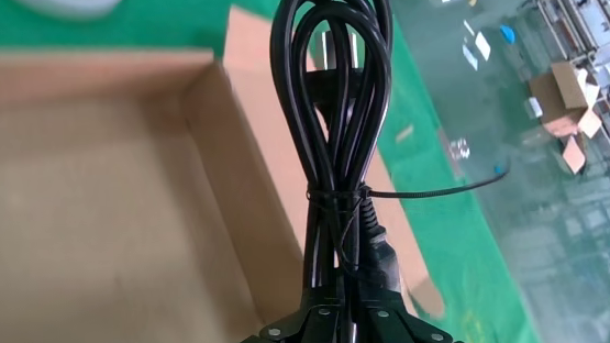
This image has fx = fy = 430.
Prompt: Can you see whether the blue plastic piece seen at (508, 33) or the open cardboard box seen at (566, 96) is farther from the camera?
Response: blue plastic piece

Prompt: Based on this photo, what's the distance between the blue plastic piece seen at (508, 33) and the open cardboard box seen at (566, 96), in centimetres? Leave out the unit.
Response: 102.8

